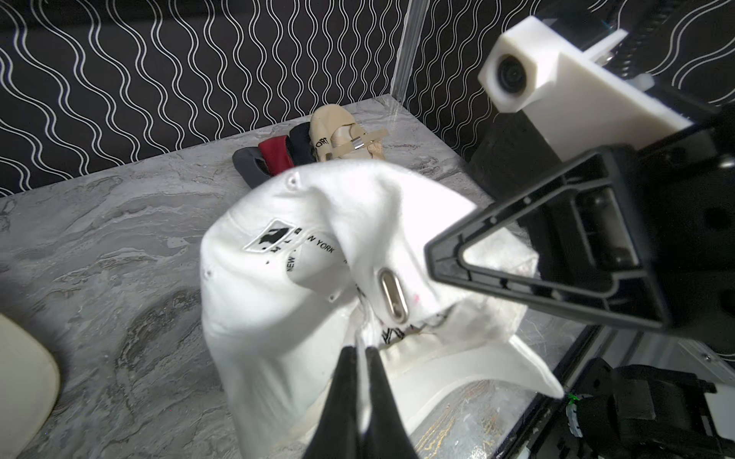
1. Roughly how far is the silver oval metal fitting @ (392, 293) from pixel (182, 297) in the actual scene, in millimetres? Leave out the unit.
386
2. What depth would a depth sensor at the camera report for the silver oval metal fitting @ (392, 293), in millimetres? Leave out the unit.
119
3. Pixel (657, 24) is how far from pixel (579, 416), in millimetres? Leave out the unit.
424
4. Estimate how far from the lens pixel (527, 277) is. Measure in millimetres. Leave out the unit.
103
5. Tell me how far into the scene pixel (579, 416) sits, measured from the camera. Measure in millimetres. Leave out the unit.
334
6. What's the camera's distance to pixel (226, 228), in millimetres? Leave out the unit.
164
7. In three-dimensional space, how far apart are pixel (527, 277) and pixel (82, 296), in millimetres? Leave out the unit.
529
8. Pixel (629, 429) from pixel (226, 228), distance, in millimetres? Leave out the unit.
423
